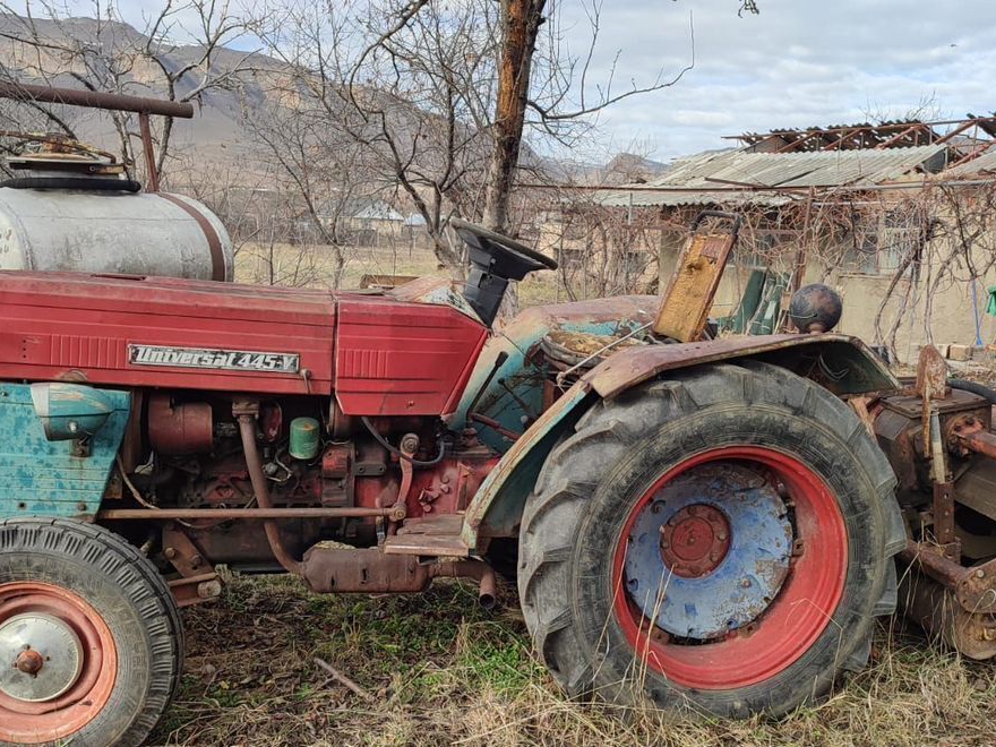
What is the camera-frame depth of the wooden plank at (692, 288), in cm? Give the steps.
Edges: (710, 233), (674, 341)
Physical size parallel to the image plane ≈ 39.3 cm
Size in the image = √((710 − 674)² + (341 − 233)²) = 114 px
Focal length ≈ 970 px
Distance = focal length × physical size ÷ size in the image = 970 × 39.3 ÷ 114 = 334.4 cm
